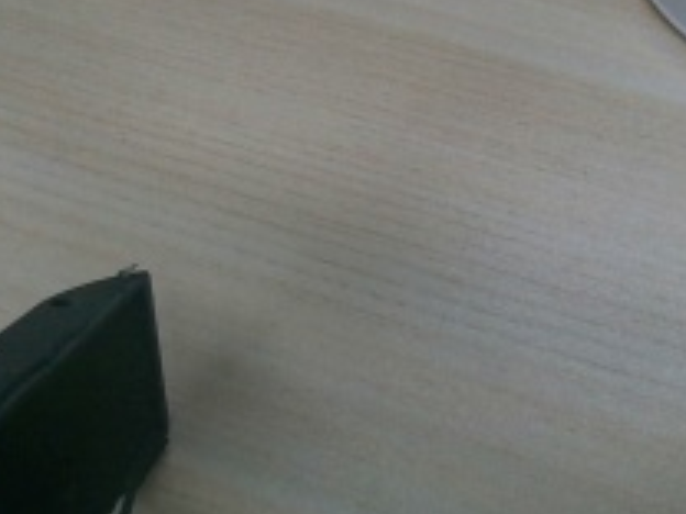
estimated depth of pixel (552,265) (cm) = 10.5
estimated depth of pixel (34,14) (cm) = 14.0
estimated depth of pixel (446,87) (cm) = 12.2
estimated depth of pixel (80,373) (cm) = 6.9
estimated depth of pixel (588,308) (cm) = 10.1
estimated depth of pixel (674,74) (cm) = 11.8
